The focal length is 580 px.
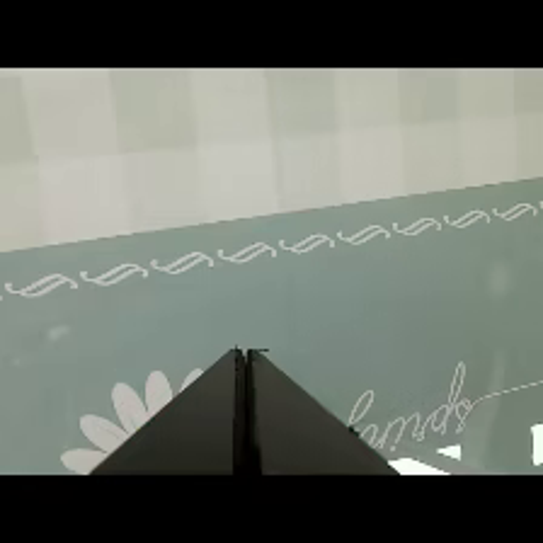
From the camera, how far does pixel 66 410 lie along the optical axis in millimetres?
292

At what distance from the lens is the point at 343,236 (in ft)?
1.075

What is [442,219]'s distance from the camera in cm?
34.7

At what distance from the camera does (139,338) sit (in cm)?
29.9

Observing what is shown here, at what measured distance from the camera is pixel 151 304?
29.9 centimetres

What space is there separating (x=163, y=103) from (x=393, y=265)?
158 millimetres

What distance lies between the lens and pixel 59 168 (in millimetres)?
277

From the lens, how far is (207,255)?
1.001ft

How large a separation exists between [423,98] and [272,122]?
0.092 meters

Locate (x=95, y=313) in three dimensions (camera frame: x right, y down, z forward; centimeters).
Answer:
(-7.8, 1.6, 29.1)

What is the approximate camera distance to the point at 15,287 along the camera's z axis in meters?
0.278

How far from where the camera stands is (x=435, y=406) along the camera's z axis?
0.361 m

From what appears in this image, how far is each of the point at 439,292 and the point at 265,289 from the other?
4.40 inches

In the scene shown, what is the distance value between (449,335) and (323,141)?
0.143 meters

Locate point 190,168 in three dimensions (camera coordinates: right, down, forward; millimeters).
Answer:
(-32, -57, 296)

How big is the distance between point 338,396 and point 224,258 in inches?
4.22

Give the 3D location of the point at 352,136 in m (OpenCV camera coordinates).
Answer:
(0.055, -0.080, 0.322)

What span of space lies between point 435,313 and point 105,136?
0.215 m
